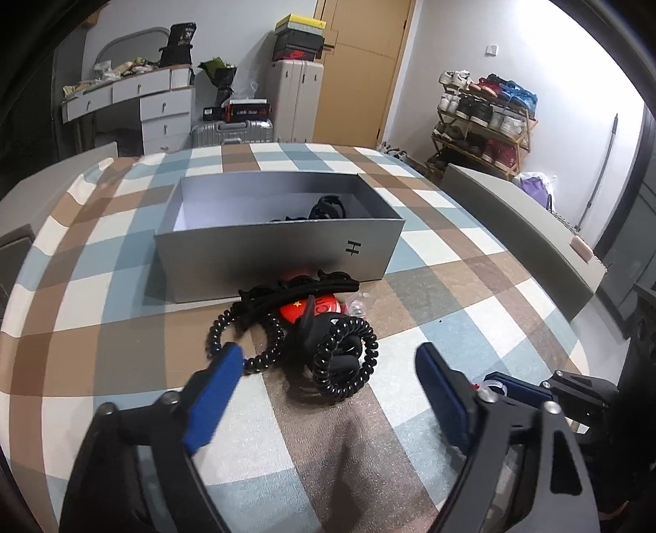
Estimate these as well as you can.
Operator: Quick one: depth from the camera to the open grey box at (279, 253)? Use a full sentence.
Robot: From the viewpoint of this photo, the open grey box at (279, 253) is 17.2 cm away.
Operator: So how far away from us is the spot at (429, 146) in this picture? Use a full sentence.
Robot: From the lens, the spot at (429, 146) is about 181.2 cm away.
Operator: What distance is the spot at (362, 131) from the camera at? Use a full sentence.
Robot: Looking through the camera, the spot at (362, 131) is about 214.6 cm away.
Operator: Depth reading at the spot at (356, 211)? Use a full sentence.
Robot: The image puts the spot at (356, 211) at a depth of 26.0 cm.
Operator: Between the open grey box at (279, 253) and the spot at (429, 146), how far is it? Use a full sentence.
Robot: Taking depth into account, the spot at (429, 146) and the open grey box at (279, 253) are 218.2 cm apart.
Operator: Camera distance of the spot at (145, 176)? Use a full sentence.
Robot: The spot at (145, 176) sits 32.6 cm from the camera.
